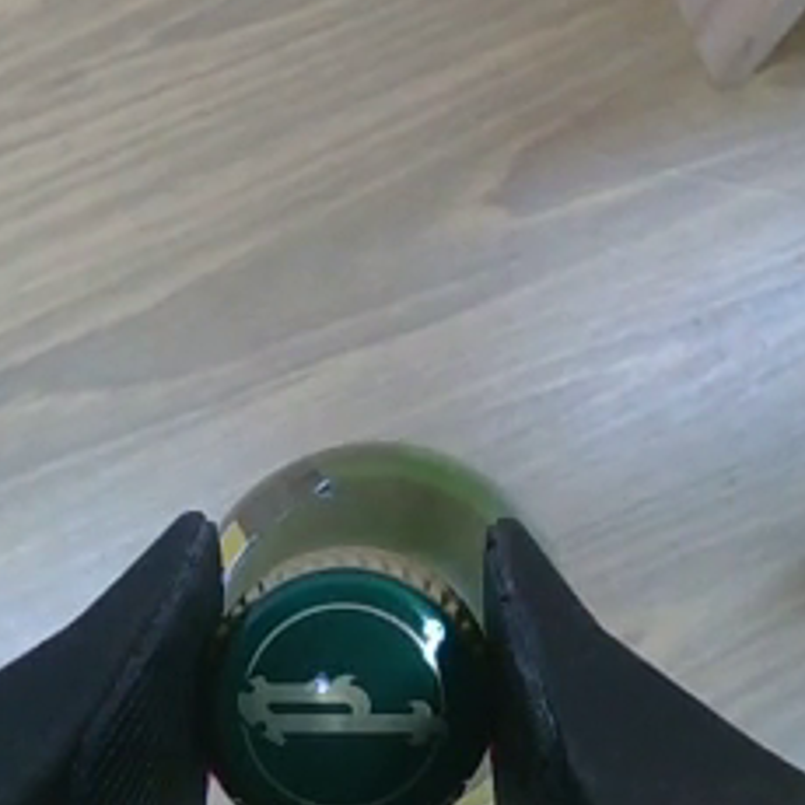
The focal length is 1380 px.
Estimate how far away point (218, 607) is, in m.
0.13
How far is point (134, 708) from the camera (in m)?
0.09
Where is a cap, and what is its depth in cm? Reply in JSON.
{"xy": [348, 698], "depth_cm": 9.4}
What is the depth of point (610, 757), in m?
0.08
